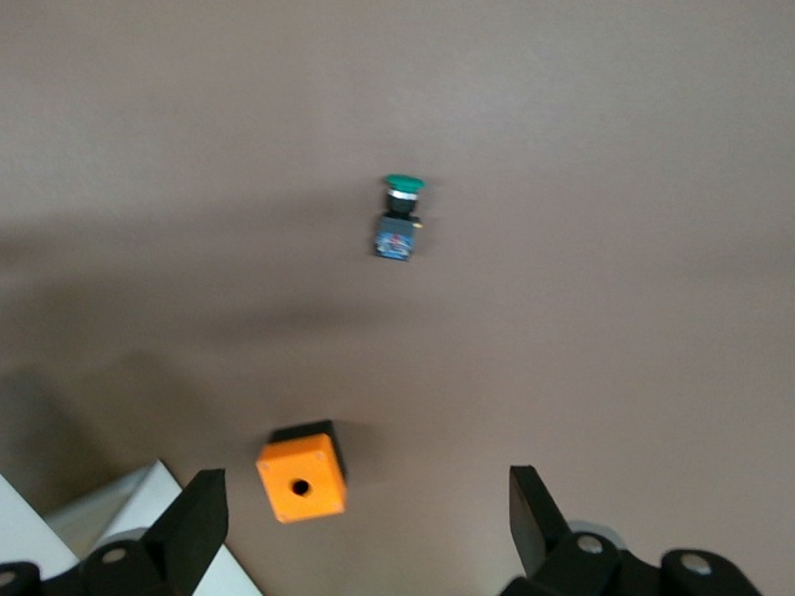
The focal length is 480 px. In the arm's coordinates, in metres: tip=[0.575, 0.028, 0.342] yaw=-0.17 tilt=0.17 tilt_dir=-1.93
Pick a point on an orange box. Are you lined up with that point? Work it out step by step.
Orange box: at (302, 472)
Where the gripper would land: (397, 263)
Offset right in the picture: about -0.102 m
Offset up in the picture: about -0.210 m
Picture right, in the arm's axes = (cos(yaw), sin(yaw)) = (cos(-0.17), sin(-0.17)) = (0.986, -0.169)
Picture up, in the arm's axes = (-sin(yaw), cos(yaw)) = (0.169, 0.986)
Move = offset right * picture right + offset up * picture up = -0.102 * (0.986, -0.169) + (-0.210) * (0.169, 0.986) = (-0.136, -0.190) m
Target = tip + move = (0.575, 0.028) + (-0.136, -0.190) = (0.439, -0.162) m
Distance to move = sqrt((-0.136)^2 + (-0.190)^2) = 0.234 m
Lined up (within 0.02 m)? 0.234 >= 0.02, so no
